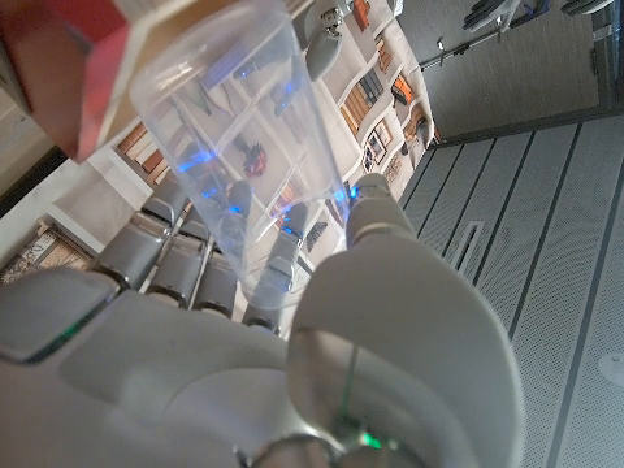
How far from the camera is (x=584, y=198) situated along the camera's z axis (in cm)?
159.8

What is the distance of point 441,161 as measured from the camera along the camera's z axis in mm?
2302

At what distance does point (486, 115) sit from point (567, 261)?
1049 millimetres

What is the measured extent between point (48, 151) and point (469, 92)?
7.370 feet

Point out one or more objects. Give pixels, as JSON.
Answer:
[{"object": "cup", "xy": [232, 117]}]

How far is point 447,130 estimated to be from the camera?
2.312 m

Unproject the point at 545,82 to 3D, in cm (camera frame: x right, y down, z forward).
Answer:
(123.2, -75.4, 181.6)

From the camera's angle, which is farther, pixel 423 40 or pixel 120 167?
pixel 423 40

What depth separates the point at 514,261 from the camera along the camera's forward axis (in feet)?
5.142

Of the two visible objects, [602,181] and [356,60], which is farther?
[602,181]

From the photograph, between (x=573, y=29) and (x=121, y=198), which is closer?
(x=121, y=198)

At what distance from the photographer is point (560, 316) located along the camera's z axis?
4.358 ft

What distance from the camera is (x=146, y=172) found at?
1.875 ft

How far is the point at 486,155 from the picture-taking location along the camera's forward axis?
2.109 m

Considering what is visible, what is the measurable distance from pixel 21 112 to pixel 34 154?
20.0 centimetres

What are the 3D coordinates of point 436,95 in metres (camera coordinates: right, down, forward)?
(0.815, -0.868, 2.155)

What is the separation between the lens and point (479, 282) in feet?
5.205

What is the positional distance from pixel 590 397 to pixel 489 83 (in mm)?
1564
